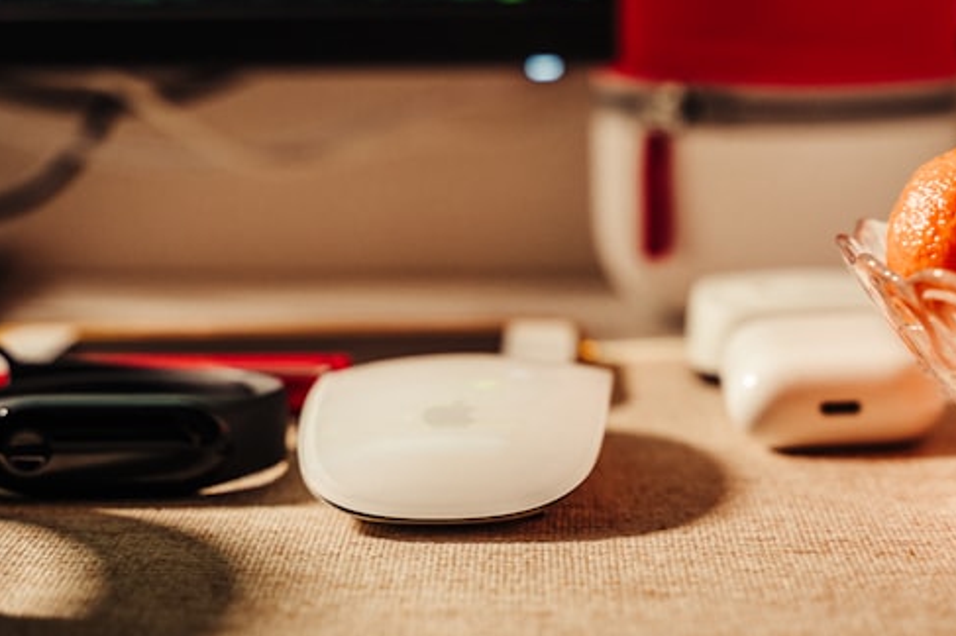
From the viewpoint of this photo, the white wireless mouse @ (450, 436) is 43.9 centimeters away.
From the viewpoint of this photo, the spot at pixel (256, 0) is 59.8 centimeters away.
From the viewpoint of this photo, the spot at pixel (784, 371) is 47.3 centimeters away.
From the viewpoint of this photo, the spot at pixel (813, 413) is 47.3 centimeters away.
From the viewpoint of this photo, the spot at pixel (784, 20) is 60.3 centimeters away.
